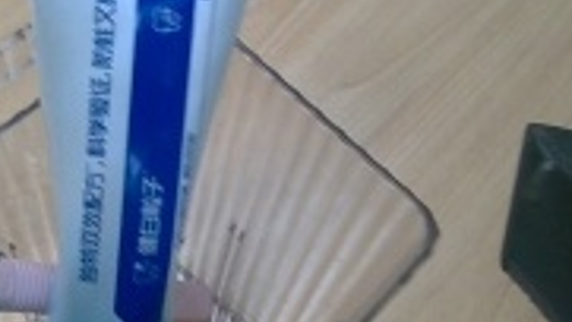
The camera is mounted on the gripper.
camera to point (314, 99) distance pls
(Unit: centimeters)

Roughly 29.4 cm.

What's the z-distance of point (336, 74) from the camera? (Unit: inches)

Maybe 11.9 in.

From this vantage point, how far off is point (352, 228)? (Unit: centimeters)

I'd say 15.9 cm.

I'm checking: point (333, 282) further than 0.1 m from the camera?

Yes.

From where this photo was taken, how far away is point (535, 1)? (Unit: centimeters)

Its depth is about 35.3 cm.

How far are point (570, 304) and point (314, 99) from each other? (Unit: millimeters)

Roughly 208 mm in a straight line.

